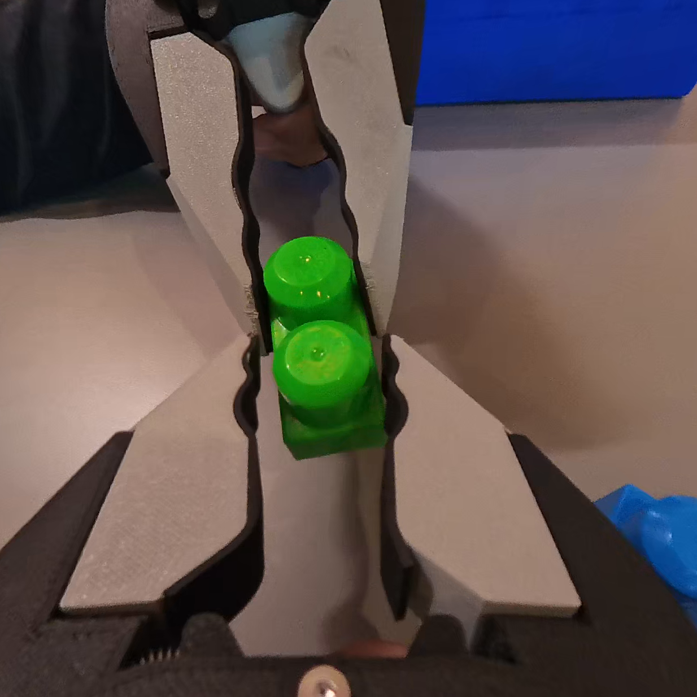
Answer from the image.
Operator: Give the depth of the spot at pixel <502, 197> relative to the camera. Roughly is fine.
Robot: About 0.27 m.
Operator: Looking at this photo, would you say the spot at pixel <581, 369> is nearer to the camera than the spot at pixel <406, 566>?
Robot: No.
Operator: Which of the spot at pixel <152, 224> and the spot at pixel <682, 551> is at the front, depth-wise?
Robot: The spot at pixel <682, 551>.
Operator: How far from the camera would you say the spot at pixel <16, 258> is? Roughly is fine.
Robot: About 0.25 m.
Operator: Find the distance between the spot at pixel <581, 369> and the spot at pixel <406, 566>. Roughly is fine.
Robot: About 0.17 m.
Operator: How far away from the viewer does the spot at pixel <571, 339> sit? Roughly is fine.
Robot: About 0.22 m.
